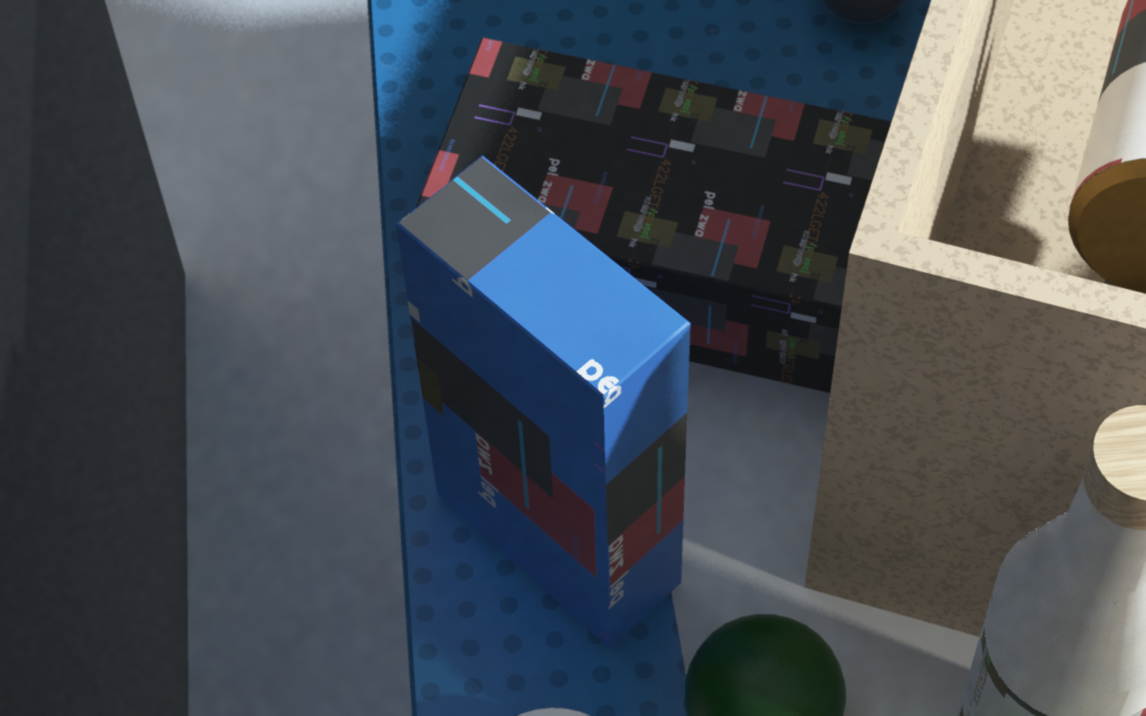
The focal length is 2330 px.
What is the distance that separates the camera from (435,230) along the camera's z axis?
743 millimetres

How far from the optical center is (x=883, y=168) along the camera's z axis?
0.703m

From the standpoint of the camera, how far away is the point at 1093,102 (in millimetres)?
988

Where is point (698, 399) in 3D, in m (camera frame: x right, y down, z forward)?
(0.049, 0.016, 0.918)

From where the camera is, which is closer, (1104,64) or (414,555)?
(414,555)

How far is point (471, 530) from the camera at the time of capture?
35.08 inches

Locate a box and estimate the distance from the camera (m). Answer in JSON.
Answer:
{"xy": [550, 396], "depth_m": 0.742}

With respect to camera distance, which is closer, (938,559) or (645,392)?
(645,392)

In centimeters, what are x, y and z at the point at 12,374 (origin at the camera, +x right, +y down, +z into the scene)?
(-26.7, 0.8, 111.3)

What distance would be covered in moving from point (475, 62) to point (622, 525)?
9.13 inches

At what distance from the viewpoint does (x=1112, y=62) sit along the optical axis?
2.770 feet

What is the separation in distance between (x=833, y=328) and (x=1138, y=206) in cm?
13.2

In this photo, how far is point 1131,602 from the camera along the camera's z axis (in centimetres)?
67.6

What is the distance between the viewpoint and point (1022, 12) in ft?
3.330

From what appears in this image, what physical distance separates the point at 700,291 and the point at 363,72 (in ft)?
3.378

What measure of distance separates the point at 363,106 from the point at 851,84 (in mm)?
899

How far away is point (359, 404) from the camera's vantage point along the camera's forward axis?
67.07 inches

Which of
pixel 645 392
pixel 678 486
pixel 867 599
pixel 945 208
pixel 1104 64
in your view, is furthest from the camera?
pixel 1104 64
